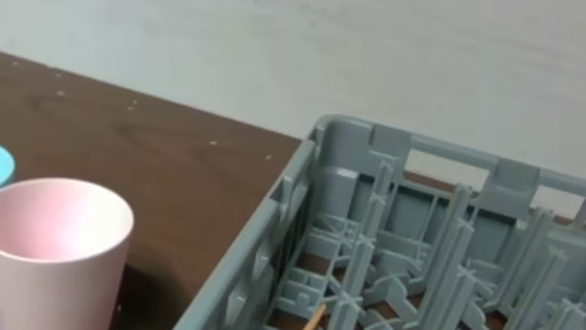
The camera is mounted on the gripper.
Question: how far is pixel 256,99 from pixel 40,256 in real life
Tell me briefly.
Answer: Around 377 mm.

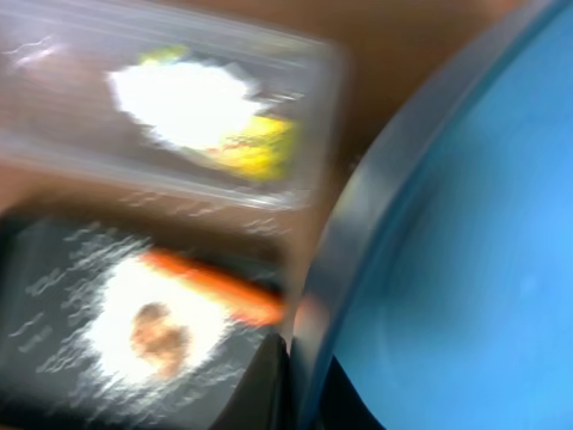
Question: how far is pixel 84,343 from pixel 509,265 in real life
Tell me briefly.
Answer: Around 371 mm.

